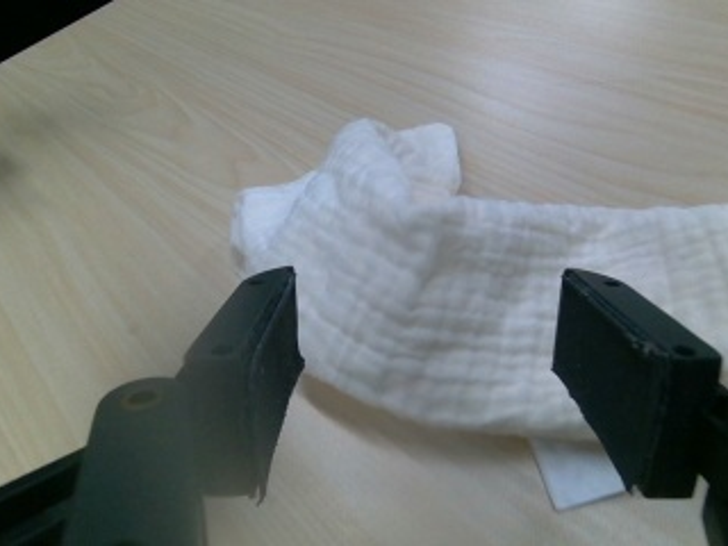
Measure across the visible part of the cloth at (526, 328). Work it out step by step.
Actual span ~ 8.1 cm
Endpoints: (501, 430), (557, 205)
Span in the image = sqrt((557 - 501)**2 + (430 - 205)**2) = 232 px
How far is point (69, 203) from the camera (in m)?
0.301
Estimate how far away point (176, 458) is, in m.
0.057
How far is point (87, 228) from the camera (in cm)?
28.1
